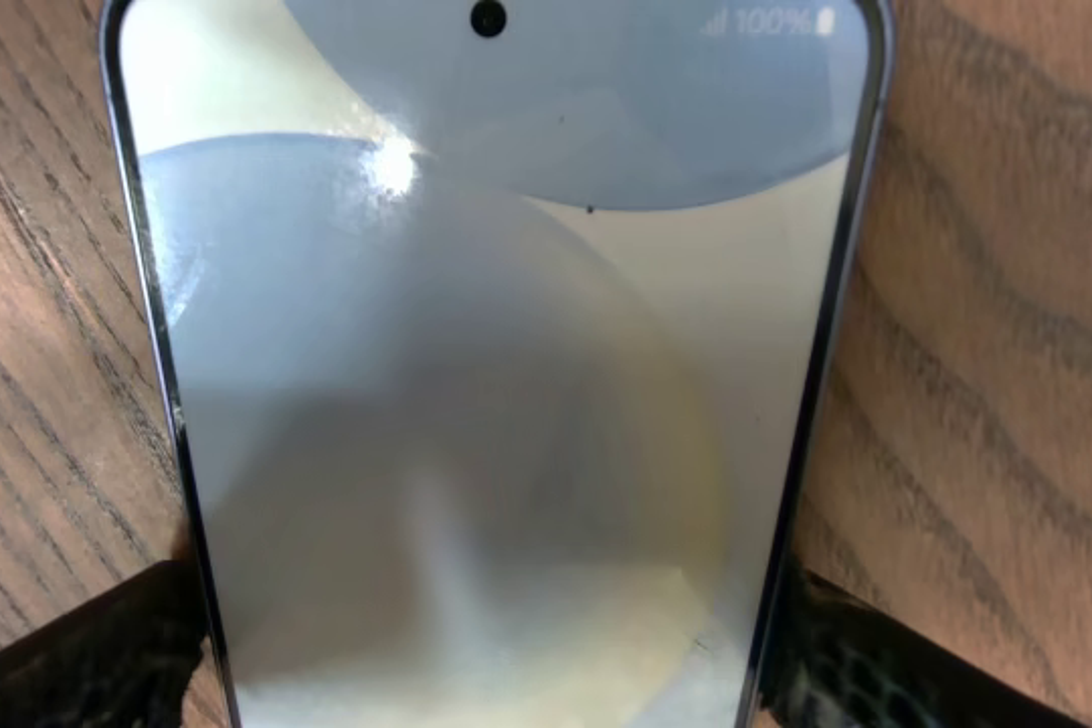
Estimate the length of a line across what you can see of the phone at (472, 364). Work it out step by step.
Physical size ≈ 7.9 cm
Edges: (158, 364), (826, 364)
Size in pixels = 826 - 158 = 668 px
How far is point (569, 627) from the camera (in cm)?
9.1
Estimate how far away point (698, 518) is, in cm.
8.5
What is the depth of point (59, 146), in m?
0.076
